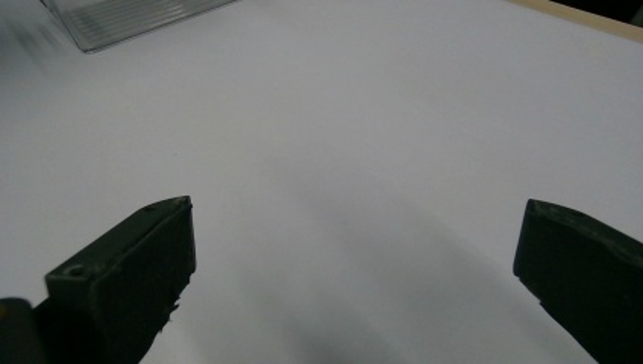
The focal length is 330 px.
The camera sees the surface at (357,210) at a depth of 7.1 inches.
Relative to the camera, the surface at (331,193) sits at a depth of 7.4 inches.
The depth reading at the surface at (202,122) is 9.0 inches.
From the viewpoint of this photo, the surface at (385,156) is 8.0 inches away.
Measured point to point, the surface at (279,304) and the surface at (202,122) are 5.5 inches apart.
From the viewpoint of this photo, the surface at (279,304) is 5.9 inches away.
